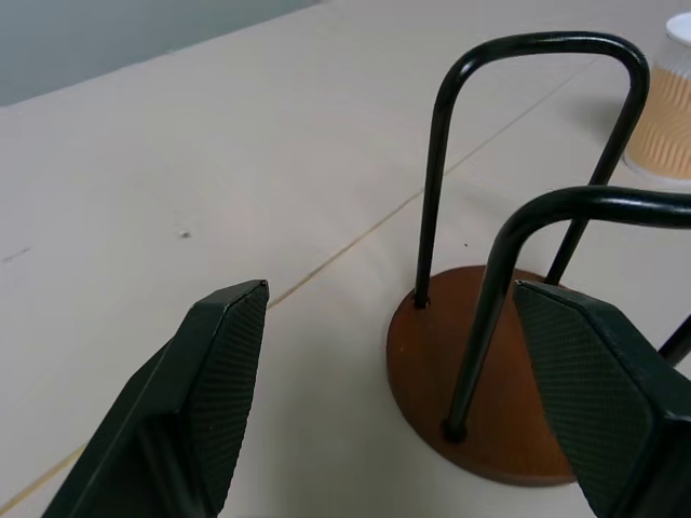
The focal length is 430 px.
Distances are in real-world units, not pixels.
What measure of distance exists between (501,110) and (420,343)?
0.23m

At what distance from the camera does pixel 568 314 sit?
8.0cm

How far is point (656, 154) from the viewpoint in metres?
0.27

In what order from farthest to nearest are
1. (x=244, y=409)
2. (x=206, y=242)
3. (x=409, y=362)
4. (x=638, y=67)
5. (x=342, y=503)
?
(x=206, y=242), (x=409, y=362), (x=342, y=503), (x=638, y=67), (x=244, y=409)

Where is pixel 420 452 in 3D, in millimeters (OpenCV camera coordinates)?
(28, 73, 160)

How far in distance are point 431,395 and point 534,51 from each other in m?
0.13

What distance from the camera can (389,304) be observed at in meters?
0.21

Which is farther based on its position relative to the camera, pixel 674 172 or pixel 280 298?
pixel 674 172

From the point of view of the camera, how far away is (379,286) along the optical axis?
21.9 centimetres

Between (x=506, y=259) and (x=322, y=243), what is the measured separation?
158mm

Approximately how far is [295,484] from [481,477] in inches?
2.63

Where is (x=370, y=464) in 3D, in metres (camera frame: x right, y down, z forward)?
(0.009, 0.076, 0.157)

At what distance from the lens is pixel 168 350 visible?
69 mm

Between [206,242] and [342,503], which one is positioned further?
[206,242]

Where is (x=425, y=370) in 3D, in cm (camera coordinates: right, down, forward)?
(3.4, 4.7, 18.0)

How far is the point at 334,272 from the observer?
0.23 m

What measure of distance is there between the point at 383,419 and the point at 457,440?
0.03m

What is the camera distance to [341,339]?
0.650 feet

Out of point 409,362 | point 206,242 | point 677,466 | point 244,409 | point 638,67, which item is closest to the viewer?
point 677,466

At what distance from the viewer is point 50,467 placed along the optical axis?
0.17 metres

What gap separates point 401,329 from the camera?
0.20 m

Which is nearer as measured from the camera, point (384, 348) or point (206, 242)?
point (384, 348)

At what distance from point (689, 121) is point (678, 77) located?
28 millimetres
